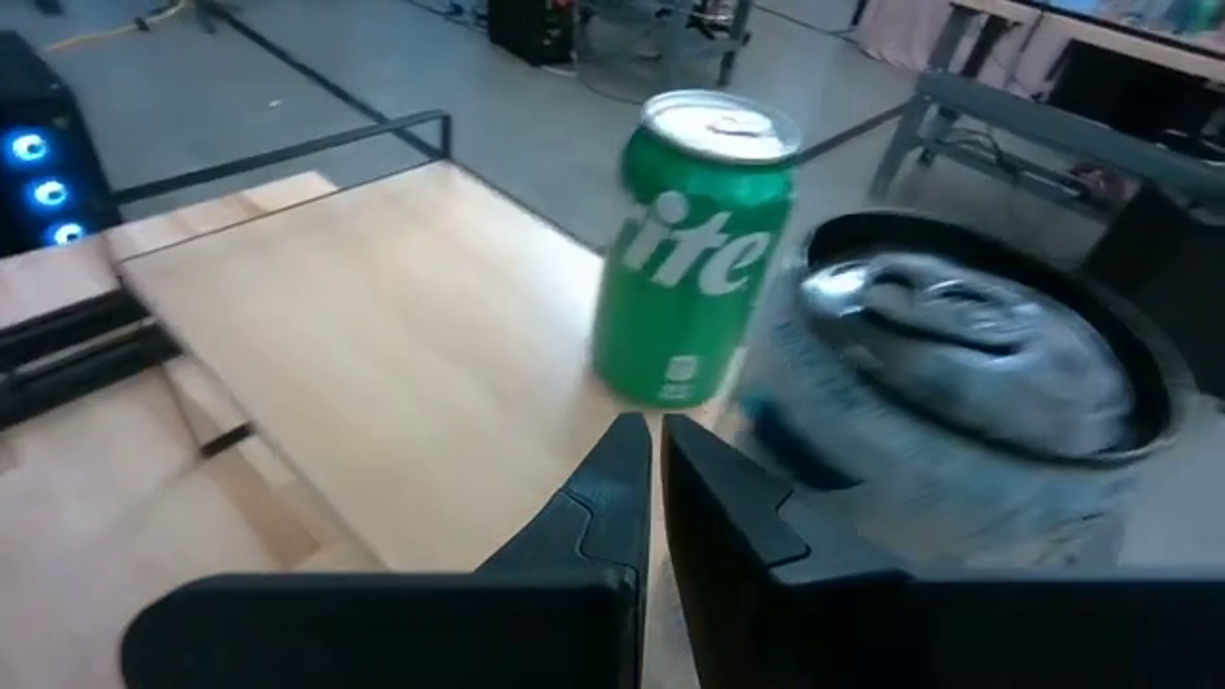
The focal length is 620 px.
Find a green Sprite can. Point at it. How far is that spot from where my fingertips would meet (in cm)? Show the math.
Where the fingertips would meet: pixel (669, 443), depth ~ 10.9 cm
Green Sprite can: pixel (712, 146), depth ~ 20.3 cm
Ahead = object depth - fingertip depth = 20.3 - 10.9 = 9.4 cm
Right of the fingertips ~ 2.3 cm
Down from the fingertips ~ -8.1 cm
Distance = sqrt(ahead**2 + right**2 + down**2) = sqrt(9.4**2 + 2.3**2 + (-8.1)**2) = 12.6 cm
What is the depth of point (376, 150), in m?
2.357
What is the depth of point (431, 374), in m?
0.276
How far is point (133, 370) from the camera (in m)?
0.427
